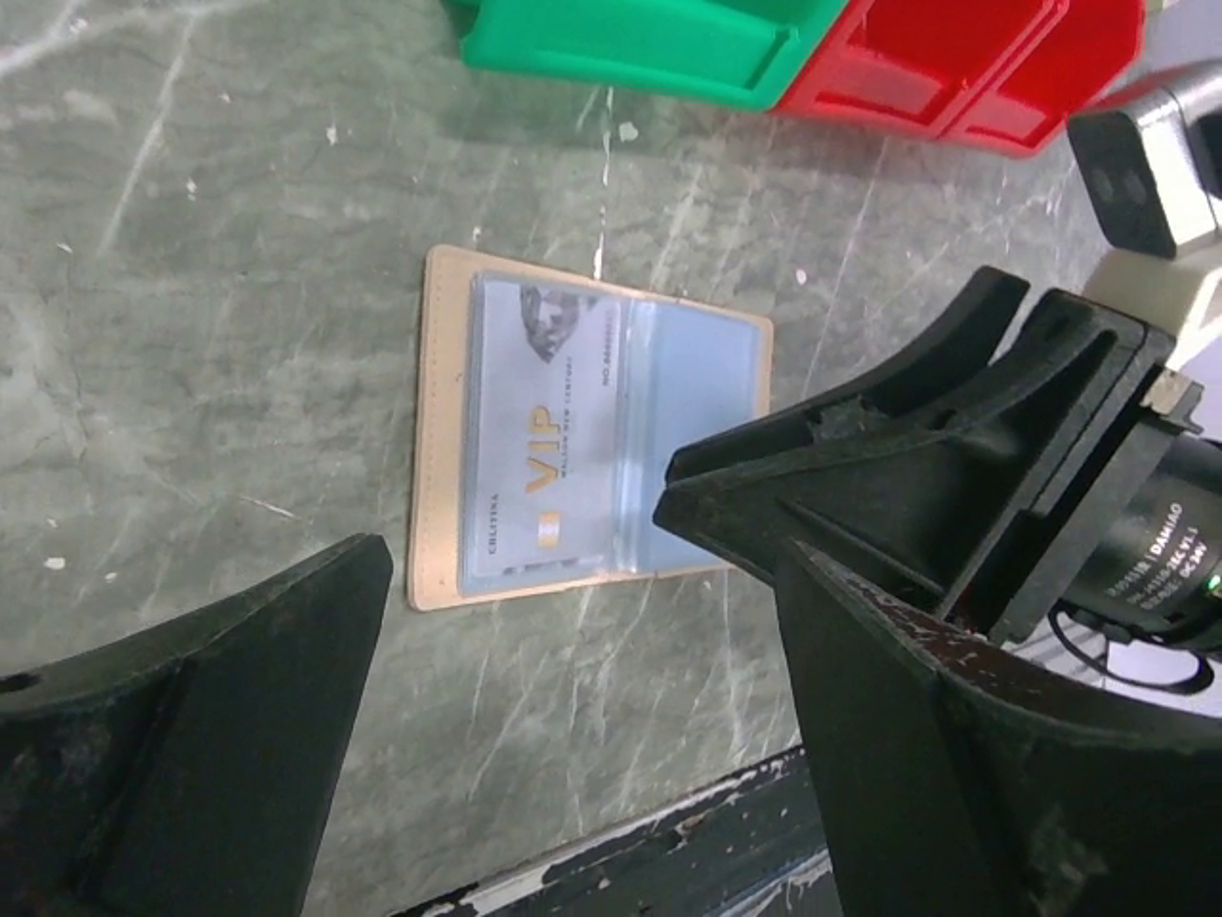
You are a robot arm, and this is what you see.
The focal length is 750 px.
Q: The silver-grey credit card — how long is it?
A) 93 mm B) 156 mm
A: A
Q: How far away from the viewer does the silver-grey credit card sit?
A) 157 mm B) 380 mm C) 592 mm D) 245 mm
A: D
